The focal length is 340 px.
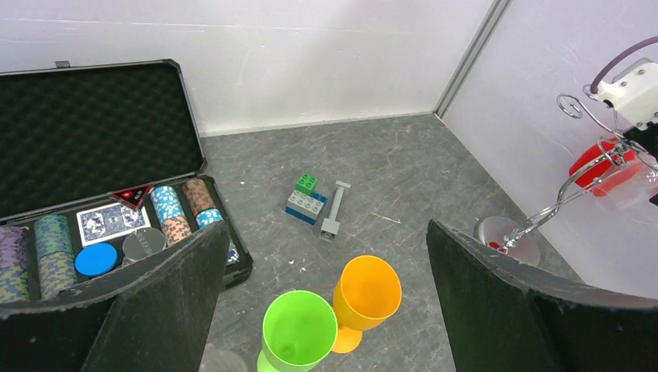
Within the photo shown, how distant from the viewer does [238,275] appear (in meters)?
0.518

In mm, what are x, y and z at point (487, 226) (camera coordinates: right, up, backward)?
(341, -88, -744)

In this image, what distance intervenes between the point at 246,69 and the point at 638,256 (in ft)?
2.932

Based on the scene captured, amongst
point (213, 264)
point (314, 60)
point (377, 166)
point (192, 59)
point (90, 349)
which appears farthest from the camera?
point (377, 166)

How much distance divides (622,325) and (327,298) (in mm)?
551

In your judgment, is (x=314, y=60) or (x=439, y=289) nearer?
(x=439, y=289)

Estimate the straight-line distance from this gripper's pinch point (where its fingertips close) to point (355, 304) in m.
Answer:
0.383

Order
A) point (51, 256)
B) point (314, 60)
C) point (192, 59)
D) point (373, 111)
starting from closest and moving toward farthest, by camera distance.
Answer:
point (51, 256) → point (192, 59) → point (314, 60) → point (373, 111)

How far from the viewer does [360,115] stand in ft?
3.073

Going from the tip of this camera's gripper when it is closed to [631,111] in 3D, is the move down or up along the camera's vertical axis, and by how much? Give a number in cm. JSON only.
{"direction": "up", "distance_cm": 11.2}

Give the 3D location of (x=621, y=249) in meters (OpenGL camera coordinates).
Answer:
(0.605, -0.133, -0.700)

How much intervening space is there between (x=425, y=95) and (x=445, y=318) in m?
0.963

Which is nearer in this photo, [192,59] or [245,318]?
[245,318]

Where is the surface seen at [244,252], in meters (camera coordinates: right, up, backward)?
(-0.144, -0.105, -0.538)

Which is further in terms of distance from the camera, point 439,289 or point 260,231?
point 260,231

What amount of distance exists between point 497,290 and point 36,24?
70.5cm

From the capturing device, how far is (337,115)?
90.5 cm

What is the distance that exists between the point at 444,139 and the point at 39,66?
90.4 centimetres

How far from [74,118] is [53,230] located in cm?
18.1

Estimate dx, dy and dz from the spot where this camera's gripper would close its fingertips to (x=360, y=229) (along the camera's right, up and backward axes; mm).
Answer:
(55, -67, -536)

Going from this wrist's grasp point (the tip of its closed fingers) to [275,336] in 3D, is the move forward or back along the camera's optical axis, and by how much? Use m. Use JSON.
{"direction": "forward", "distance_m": 0.291}

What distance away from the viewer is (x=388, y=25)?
0.769m

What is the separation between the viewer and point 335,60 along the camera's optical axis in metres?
0.781

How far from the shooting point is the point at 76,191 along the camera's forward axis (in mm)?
529

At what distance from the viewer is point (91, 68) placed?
534 mm

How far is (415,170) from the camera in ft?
2.775

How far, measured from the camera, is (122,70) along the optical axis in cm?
55.7
